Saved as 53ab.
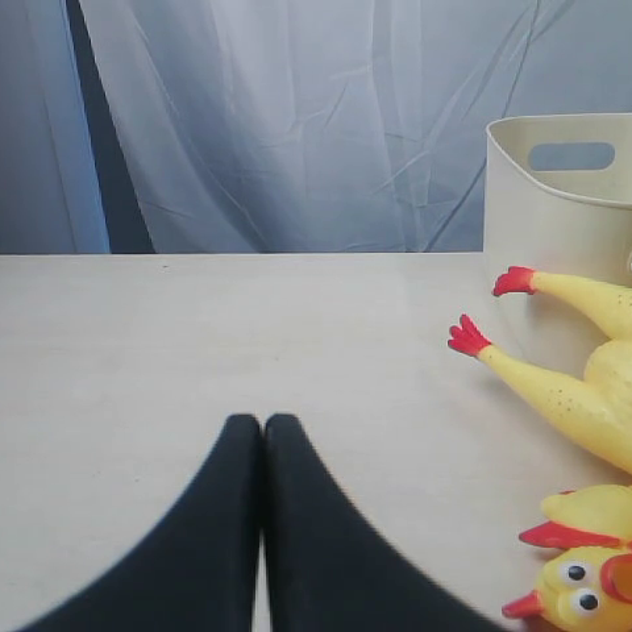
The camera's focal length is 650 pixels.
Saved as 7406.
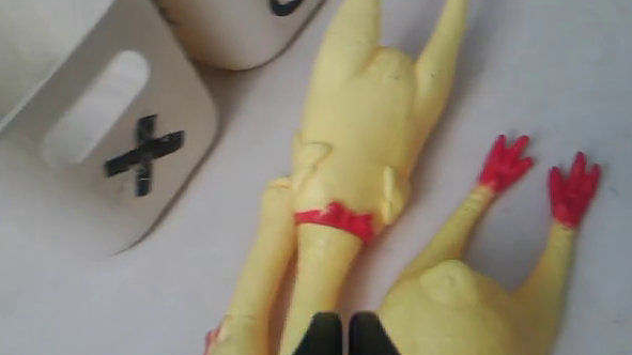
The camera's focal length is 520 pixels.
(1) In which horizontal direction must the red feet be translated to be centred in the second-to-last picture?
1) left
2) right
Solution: 1) left
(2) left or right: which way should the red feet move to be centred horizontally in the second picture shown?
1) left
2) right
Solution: 1) left
